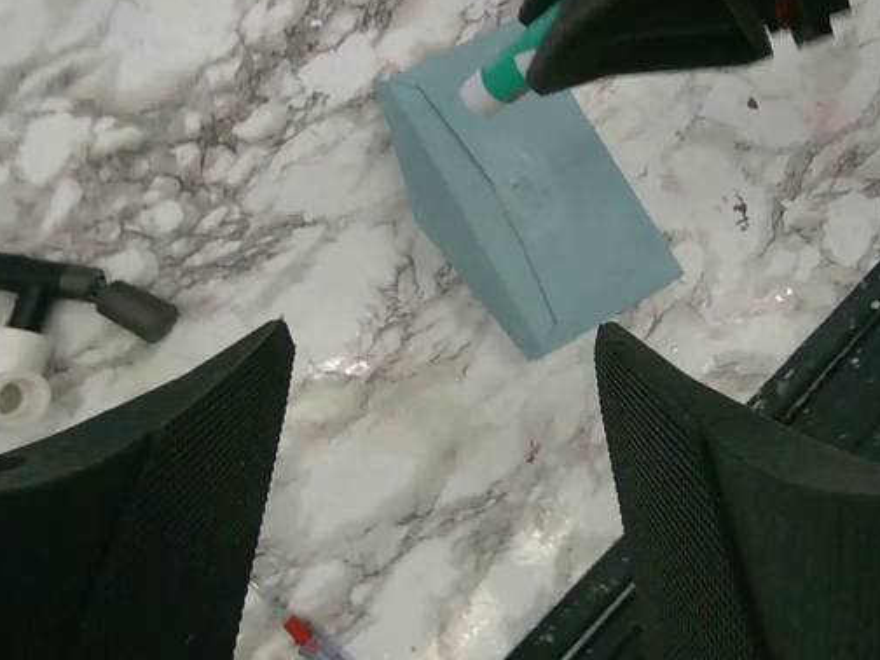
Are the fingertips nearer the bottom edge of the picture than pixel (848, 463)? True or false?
False.

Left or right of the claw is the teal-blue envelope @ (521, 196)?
Right.

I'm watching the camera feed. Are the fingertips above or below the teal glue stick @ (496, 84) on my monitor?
Below.

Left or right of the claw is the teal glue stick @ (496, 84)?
Right.

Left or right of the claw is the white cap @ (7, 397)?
Left.

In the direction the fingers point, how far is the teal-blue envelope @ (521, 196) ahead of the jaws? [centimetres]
25.0cm.

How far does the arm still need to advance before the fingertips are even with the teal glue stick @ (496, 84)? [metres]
0.128m.

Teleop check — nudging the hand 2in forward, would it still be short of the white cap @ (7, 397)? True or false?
True.

